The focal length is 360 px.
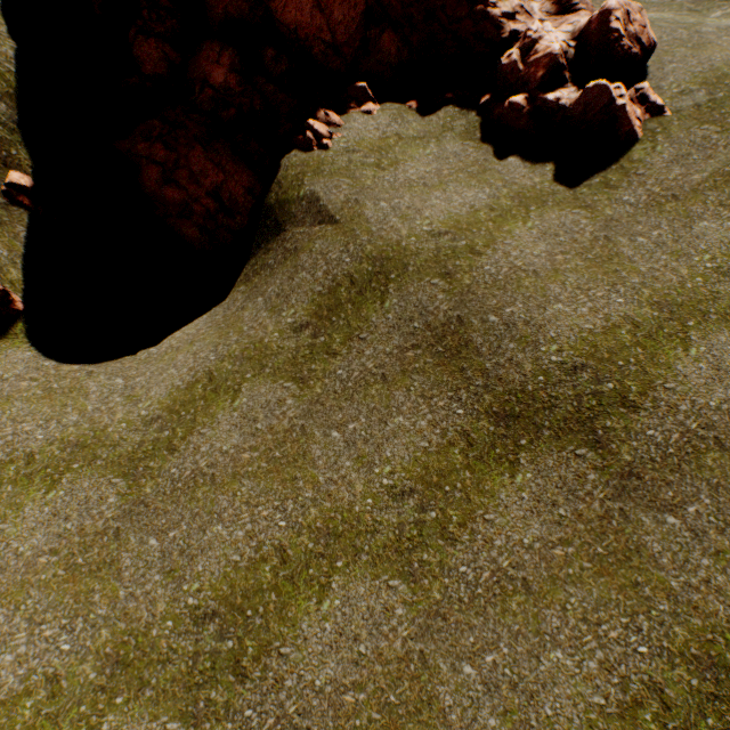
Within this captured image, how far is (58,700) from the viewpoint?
4.36m

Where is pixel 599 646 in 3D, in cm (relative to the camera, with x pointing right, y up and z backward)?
(263, -315, -409)

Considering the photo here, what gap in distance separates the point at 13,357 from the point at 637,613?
10.4 metres

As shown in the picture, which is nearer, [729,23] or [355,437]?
[355,437]

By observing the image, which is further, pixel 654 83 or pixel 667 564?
pixel 654 83

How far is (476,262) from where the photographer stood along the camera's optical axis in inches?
243

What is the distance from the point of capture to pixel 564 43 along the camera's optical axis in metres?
7.52

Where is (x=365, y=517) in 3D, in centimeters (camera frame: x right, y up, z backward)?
(1, -211, -505)

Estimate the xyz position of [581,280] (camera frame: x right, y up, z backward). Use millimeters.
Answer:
(3456, 1359, -5836)

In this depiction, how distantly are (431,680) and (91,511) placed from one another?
17.1 feet

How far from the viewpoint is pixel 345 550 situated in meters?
4.90

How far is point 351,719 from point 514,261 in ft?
21.7

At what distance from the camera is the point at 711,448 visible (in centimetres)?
458

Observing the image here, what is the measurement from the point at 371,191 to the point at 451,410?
4716 mm

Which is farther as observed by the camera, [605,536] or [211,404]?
[211,404]

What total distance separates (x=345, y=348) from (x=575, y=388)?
3497mm

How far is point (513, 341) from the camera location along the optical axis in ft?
18.0

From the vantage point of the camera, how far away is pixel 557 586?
438cm

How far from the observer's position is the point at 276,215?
25.7 feet

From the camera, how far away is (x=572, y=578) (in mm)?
4387

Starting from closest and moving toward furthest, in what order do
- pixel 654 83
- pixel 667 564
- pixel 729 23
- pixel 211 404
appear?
pixel 667 564, pixel 211 404, pixel 654 83, pixel 729 23

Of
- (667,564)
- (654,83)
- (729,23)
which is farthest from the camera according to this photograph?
(729,23)

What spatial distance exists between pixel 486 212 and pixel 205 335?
5.88 meters
